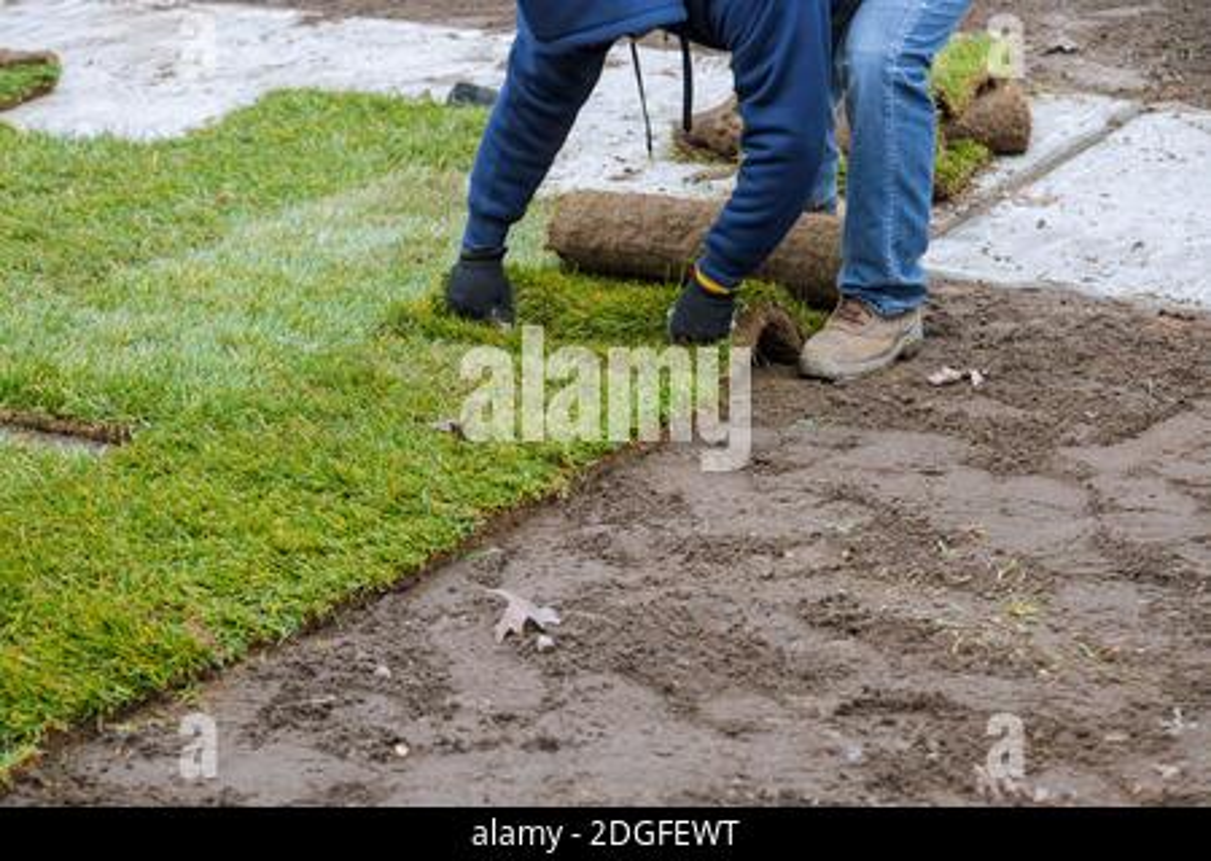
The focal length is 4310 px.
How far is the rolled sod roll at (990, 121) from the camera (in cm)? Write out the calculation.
Endpoints: (947, 124), (1032, 124)
Real size ≈ 27.6 cm
Size in the image = 1032 − 947 = 85 px
Depth = focal length × real size / size in the image = 4310 × 27.6 / 85 = 1399.5 cm
